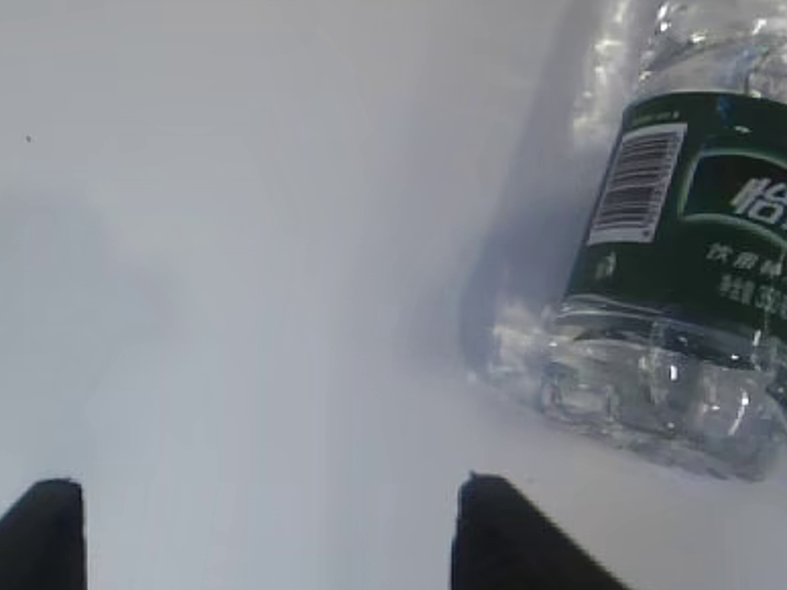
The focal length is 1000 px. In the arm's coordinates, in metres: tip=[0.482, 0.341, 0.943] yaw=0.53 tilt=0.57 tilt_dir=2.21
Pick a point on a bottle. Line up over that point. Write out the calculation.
Bottle: pixel (688, 322)
Spot straight below the gripper: (298, 514)
Error right in the picture ≈ 0.090 m
Error up in the picture ≈ 0.045 m
Picture right, in the arm's axes = (cos(yaw), sin(yaw)) = (cos(0.53), sin(0.53)) = (0.863, 0.506)
Picture up, in the arm's axes = (-sin(yaw), cos(yaw)) = (-0.506, 0.863)
Move = error right · picture right + error up · picture up = 0.090 · (0.863, 0.506) + 0.045 · (-0.506, 0.863) = (0.055, 0.084) m
Goal = tip + move = (0.482, 0.341) + (0.055, 0.084) = (0.537, 0.425) m
Length of the move = √(0.055² + 0.084²) = 0.100 m
Lined up already (within 0.02 m)? 0.100 ≥ 0.02, so no
